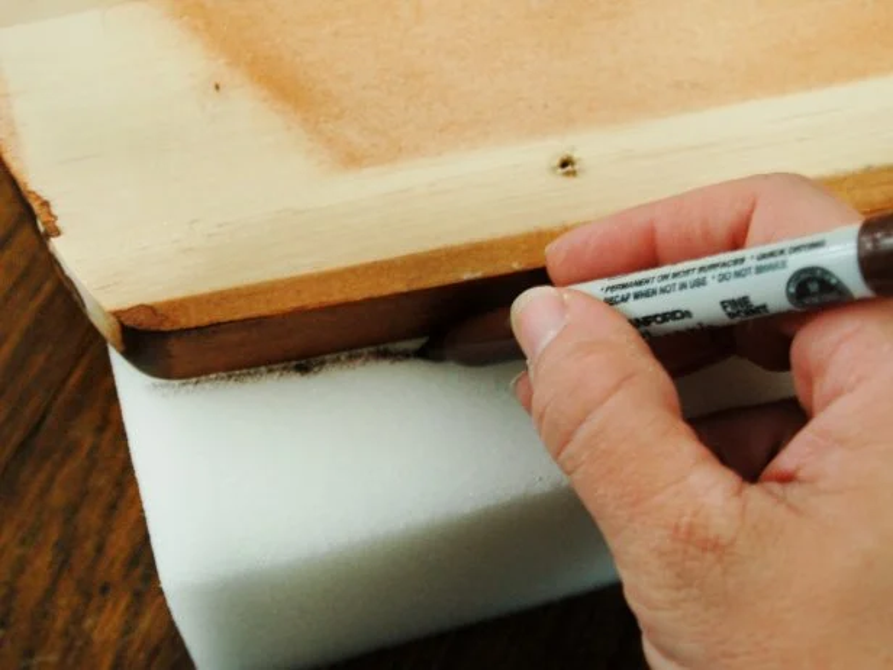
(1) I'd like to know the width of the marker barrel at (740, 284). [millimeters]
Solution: Something like 14 millimeters.
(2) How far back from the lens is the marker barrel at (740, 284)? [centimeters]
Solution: Roughly 32.8 centimeters from the viewpoint.
